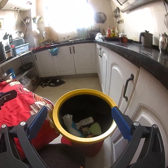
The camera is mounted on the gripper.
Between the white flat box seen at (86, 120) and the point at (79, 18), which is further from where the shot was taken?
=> point at (79, 18)
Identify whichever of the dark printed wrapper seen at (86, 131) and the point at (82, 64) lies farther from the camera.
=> point at (82, 64)
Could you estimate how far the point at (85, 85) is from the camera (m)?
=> 1.40
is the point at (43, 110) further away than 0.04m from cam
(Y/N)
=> Y.
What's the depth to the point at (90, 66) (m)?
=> 1.48
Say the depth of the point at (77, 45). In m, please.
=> 1.28
